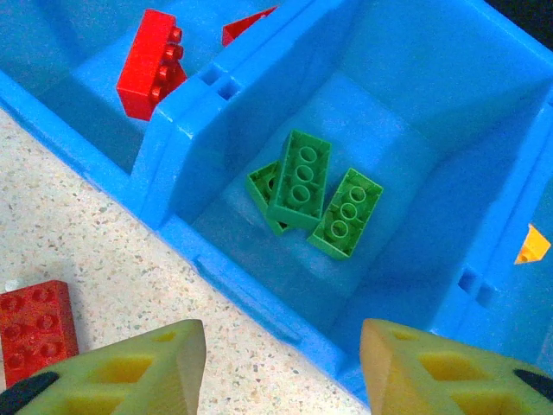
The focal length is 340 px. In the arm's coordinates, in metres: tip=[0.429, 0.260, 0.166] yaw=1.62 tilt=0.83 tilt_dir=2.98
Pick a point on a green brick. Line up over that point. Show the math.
Green brick: at (337, 235)
Going straight down, the gripper lands at: (233, 334)
Gap right in the image ≈ 0.071 m
Gap up in the image ≈ 0.069 m
Image right, in the arm's axes = (cos(yaw), sin(yaw)) = (cos(1.62), sin(1.62)) = (-0.049, 0.999)
Image up, in the arm's axes = (-sin(yaw), cos(yaw)) = (-0.999, -0.049)
Move = gap right × image right + gap up × image up = 0.071 × (-0.049, 0.999) + 0.069 × (-0.999, -0.049) = (-0.072, 0.068) m
Goal = tip + move = (0.429, 0.260) + (-0.072, 0.068) = (0.357, 0.328) m
Distance to move = √((-0.072)² + 0.068²) = 0.099 m
Already lined up (within 0.02 m)? 0.099 ≥ 0.02, so no
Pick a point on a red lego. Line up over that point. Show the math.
Red lego: at (152, 73)
Going straight down, the gripper lands at: (233, 334)
Gap right in the image ≈ -0.062 m
Gap up in the image ≈ 0.150 m
Image right, in the arm's axes = (cos(yaw), sin(yaw)) = (cos(1.62), sin(1.62)) = (-0.049, 0.999)
Image up, in the arm's axes = (-sin(yaw), cos(yaw)) = (-0.999, -0.049)
Move = gap right × image right + gap up × image up = -0.062 × (-0.049, 0.999) + 0.150 × (-0.999, -0.049) = (-0.147, -0.069) m
Goal = tip + move = (0.429, 0.260) + (-0.147, -0.069) = (0.282, 0.191) m
Distance to move = √((-0.147)² + (-0.069)²) = 0.162 m
Already lined up (within 0.02 m)? 0.162 ≥ 0.02, so no
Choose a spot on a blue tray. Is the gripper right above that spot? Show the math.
Blue tray: at (429, 95)
Going straight down, the gripper lands at: (233, 334)
Gap right in the image ≈ 0.148 m
Gap up in the image ≈ 0.183 m
Image right, in the arm's axes = (cos(yaw), sin(yaw)) = (cos(1.62), sin(1.62)) = (-0.049, 0.999)
Image up, in the arm's axes = (-sin(yaw), cos(yaw)) = (-0.999, -0.049)
Move = gap right × image right + gap up × image up = 0.148 × (-0.049, 0.999) + 0.183 × (-0.999, -0.049) = (-0.190, 0.139) m
Goal = tip + move = (0.429, 0.260) + (-0.190, 0.139) = (0.239, 0.399) m
Distance to move = √((-0.190)² + 0.139²) = 0.235 m
Lined up (within 0.02 m)? 0.235 ≥ 0.02, so no
